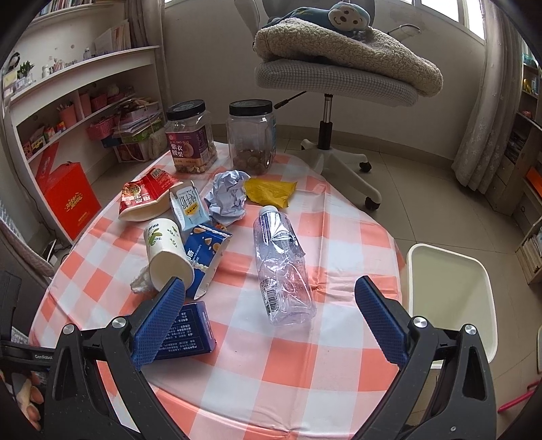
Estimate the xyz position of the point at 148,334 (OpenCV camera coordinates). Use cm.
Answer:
(-5.1, 4.7, 6.6)

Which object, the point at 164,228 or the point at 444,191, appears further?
the point at 444,191

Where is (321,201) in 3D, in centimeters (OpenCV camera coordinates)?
(9.6, -3.7, 38.6)

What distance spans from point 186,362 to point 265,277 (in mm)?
147

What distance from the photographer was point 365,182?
2.392 ft

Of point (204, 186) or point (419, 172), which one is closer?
point (204, 186)

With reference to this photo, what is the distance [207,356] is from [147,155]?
132.3cm

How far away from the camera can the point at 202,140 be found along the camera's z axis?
433 millimetres

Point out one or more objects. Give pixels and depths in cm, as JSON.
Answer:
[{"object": "crushed plastic bottle", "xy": [280, 270], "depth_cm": 24.1}]

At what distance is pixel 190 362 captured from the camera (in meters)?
0.192

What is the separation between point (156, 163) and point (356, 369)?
666 mm

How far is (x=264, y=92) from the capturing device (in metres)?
1.088

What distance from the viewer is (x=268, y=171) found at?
0.473 metres

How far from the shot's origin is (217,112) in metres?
1.214

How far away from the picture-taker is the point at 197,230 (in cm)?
28.8

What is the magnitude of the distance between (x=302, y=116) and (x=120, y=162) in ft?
4.306

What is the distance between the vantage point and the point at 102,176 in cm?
108.2

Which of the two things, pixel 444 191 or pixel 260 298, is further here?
pixel 444 191
